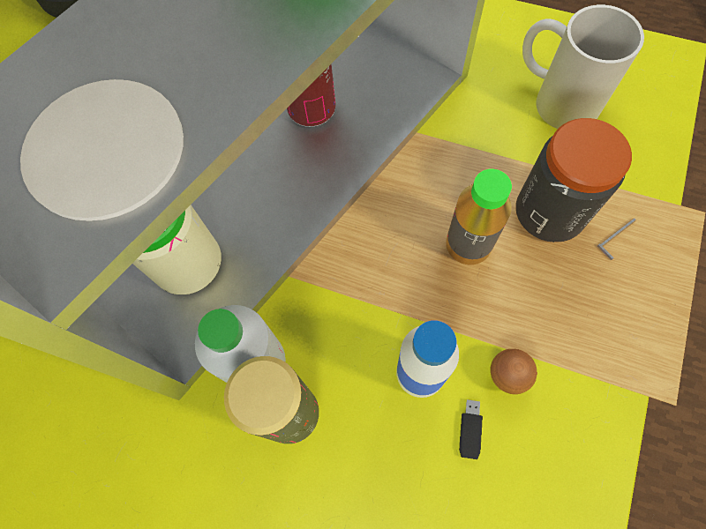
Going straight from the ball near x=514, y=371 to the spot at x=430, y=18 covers 0.367 m.
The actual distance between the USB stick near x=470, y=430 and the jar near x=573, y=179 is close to 0.229 m.
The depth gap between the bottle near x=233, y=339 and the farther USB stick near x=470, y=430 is 0.083 m.
